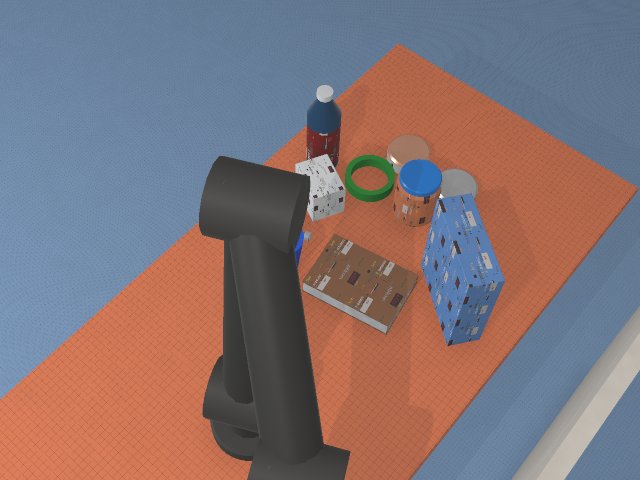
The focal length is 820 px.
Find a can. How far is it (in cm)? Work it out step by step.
Position in the image: (407, 150)
Opposite edges: (387, 159), (426, 142)
Span in the image = sqrt((426 - 387)**2 + (159 - 142)**2) = 43 px
Real span ~ 8.8 cm
Distance = focal length * real span / span in the image = 820 * 8.8 / 43 = 167.8 cm
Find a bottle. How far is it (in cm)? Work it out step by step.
Position in the image: (323, 126)
Opposite edges: (307, 125), (340, 126)
Span in the image = sqrt((340 - 307)**2 + (126 - 125)**2) = 33 px
Real span ~ 6.2 cm
Distance = focal length * real span / span in the image = 820 * 6.2 / 33 = 154.1 cm
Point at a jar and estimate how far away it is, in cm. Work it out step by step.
Position in the image: (417, 192)
Opposite edges: (410, 226), (424, 160)
Span in the image = sqrt((424 - 410)**2 + (226 - 160)**2) = 67 px
Real span ~ 12.9 cm
Distance = focal length * real span / span in the image = 820 * 12.9 / 67 = 157.9 cm
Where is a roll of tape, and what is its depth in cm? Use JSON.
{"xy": [369, 193], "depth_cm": 158.2}
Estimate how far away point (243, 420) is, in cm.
121.6
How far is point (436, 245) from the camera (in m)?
1.397
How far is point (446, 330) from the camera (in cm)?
142.9
